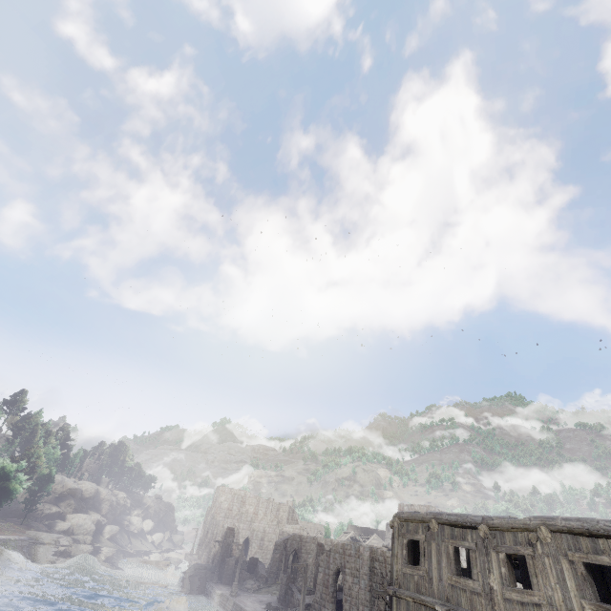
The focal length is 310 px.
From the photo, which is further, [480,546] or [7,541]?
[7,541]

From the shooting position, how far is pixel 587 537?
9.45 meters

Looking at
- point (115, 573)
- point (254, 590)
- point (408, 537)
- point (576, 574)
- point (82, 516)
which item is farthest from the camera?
point (82, 516)

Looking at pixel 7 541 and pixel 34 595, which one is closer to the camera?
pixel 34 595

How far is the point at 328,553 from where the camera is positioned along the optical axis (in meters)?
32.0

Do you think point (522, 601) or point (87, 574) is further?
point (87, 574)

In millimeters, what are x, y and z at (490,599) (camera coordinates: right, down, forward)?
(6500, 10330, 10750)

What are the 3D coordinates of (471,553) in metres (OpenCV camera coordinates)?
(6.41, 9.59, 11.82)

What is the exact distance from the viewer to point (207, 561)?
54812 mm

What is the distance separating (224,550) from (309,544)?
13.6m

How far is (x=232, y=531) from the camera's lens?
50.4 meters

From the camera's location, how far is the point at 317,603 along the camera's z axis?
100 feet

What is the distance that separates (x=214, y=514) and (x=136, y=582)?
19.4 metres

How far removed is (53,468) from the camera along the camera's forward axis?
65625 mm

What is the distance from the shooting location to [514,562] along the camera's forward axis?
17.8 m

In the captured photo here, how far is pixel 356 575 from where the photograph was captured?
28.1 meters

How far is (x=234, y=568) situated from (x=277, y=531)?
2417cm

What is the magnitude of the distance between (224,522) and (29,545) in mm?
31577

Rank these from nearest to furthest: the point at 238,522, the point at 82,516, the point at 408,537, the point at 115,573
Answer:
1. the point at 408,537
2. the point at 115,573
3. the point at 238,522
4. the point at 82,516

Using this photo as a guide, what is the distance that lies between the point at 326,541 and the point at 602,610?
5288 centimetres

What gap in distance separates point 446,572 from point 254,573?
4925 cm

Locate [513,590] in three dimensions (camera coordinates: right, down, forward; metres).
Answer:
(6.99, 9.59, 10.28)

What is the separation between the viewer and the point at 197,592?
43125 millimetres
